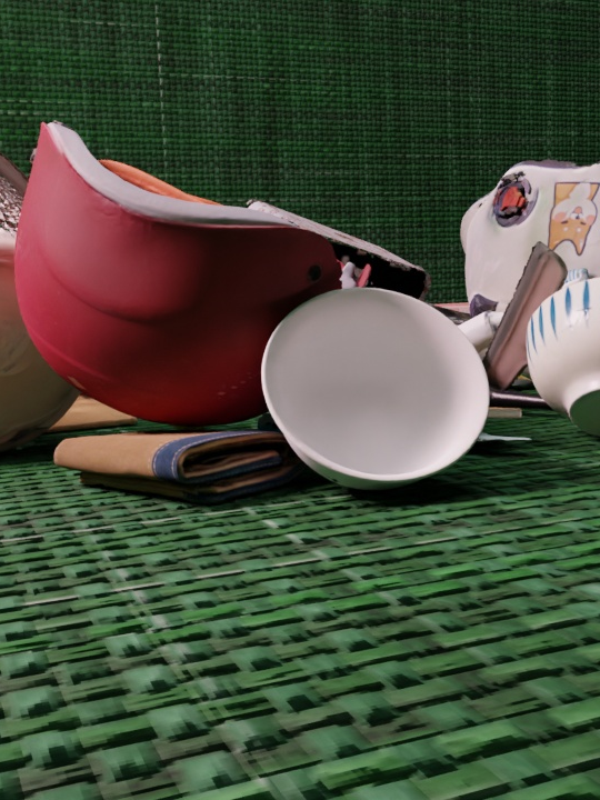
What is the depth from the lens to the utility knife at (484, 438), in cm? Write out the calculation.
Edge pixels: (258, 419), (519, 441)
Actual span across the view ≈ 17.1 cm
Span in the image = √((519 - 258)² + (441 - 419)²) = 262 px
Focal length ≈ 1020 px
Distance from the camera = focal length × actual span / span in the image = 1020 × 17.1 / 262 = 66.6 cm
